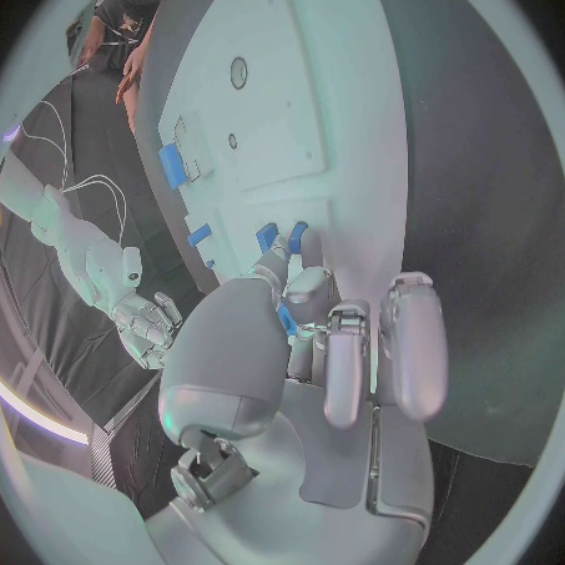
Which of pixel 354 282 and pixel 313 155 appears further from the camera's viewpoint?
pixel 354 282

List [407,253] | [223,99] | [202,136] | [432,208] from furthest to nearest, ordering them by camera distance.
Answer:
[202,136] → [223,99] → [407,253] → [432,208]

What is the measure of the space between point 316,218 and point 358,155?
0.165 feet

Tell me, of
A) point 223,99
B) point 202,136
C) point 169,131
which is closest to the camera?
point 223,99

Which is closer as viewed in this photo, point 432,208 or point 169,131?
point 432,208

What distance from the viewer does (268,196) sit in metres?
0.152

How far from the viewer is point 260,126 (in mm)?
113

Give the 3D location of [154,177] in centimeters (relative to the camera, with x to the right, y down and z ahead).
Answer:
(-45.6, -29.8, 46.1)

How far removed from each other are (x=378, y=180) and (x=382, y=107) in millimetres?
35

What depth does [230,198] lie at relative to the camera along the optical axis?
0.648 ft

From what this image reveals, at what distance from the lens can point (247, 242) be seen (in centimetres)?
21.4

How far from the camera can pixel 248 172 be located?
5.77 inches

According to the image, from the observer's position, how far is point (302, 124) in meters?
0.093

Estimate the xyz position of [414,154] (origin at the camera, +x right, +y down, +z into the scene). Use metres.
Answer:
(0.073, -0.057, 0.067)

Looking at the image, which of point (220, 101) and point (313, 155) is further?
point (220, 101)

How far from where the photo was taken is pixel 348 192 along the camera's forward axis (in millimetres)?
103

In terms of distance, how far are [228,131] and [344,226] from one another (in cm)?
13.1

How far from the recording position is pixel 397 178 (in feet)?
0.258

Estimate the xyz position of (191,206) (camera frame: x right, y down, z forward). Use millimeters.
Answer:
(-180, -121, 297)

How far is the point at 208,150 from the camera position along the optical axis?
176mm

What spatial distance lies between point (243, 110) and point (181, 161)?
0.185 meters

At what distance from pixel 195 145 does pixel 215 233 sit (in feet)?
0.375

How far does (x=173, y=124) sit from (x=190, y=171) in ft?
0.316
